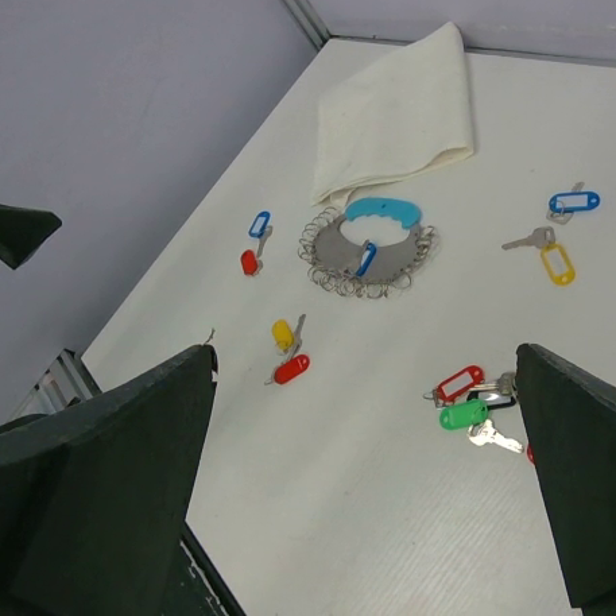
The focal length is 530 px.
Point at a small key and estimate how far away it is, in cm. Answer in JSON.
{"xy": [541, 237], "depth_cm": 53.6}
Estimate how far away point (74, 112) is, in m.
0.774
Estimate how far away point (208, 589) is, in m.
0.536
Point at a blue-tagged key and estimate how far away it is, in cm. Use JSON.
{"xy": [570, 201], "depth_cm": 53.5}
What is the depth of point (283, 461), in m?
0.566
